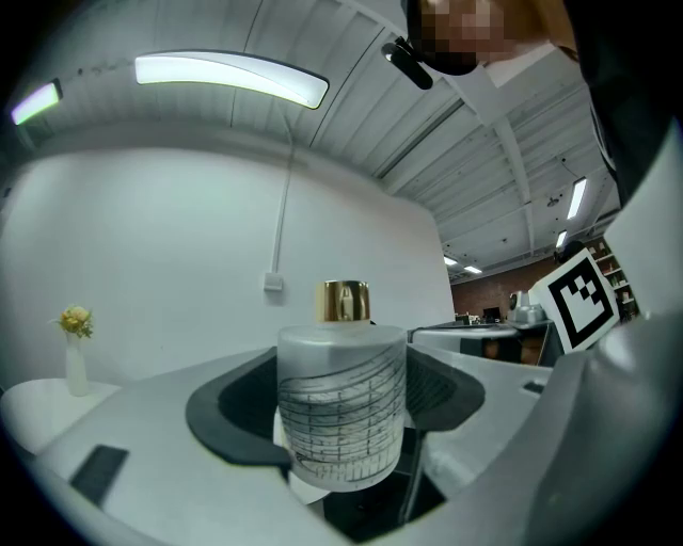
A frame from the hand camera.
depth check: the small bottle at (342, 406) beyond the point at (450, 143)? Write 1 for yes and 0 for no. 0
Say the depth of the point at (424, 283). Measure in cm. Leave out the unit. 138.8
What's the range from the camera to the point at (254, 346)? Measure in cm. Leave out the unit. 65.7
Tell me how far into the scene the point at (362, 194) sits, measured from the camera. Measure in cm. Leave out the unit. 124.6
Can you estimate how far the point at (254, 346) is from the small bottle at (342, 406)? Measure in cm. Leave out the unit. 78.2
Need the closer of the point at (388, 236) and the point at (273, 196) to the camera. point at (273, 196)
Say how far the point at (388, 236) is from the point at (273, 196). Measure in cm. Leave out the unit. 91.0
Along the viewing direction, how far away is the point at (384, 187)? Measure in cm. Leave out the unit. 145.0
